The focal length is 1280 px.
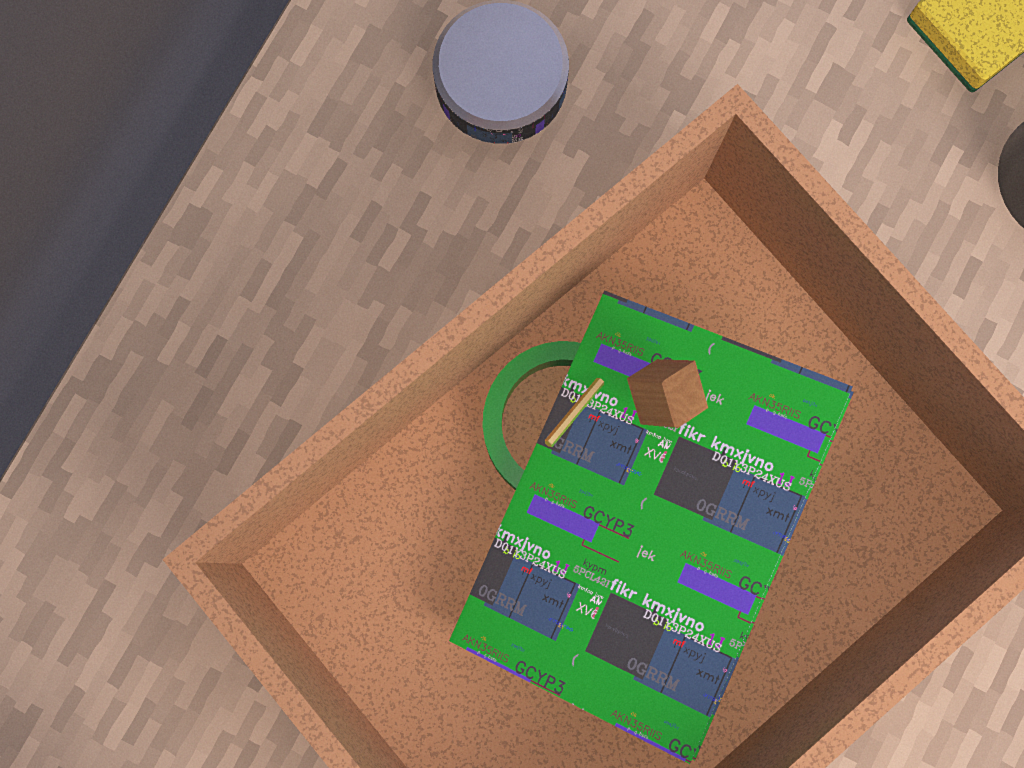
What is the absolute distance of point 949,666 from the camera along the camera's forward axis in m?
0.775

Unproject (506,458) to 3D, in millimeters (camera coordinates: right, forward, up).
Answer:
(-3, 766, -45)

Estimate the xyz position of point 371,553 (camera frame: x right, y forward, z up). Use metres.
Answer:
(-0.086, 0.782, -0.103)

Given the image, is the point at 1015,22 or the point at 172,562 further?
the point at 1015,22

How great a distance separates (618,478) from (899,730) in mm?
234

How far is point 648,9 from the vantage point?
83.6cm

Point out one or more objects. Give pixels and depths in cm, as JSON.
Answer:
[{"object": "can", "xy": [500, 71], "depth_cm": 79.3}, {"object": "cube", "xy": [667, 393], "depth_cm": 68.7}]

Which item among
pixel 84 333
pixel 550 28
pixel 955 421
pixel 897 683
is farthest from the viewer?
pixel 84 333

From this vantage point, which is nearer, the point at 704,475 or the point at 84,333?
the point at 704,475

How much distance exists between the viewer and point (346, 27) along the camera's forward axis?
83.4 centimetres

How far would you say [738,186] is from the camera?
775 mm

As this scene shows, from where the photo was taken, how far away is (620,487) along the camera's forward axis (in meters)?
0.729

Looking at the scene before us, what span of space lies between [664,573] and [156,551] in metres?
0.311

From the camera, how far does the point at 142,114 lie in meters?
0.807

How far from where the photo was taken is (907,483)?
78.8 cm

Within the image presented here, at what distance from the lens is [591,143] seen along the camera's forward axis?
82.3 cm

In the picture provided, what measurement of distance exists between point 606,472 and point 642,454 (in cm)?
2.3

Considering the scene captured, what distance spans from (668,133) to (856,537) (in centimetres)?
28.0
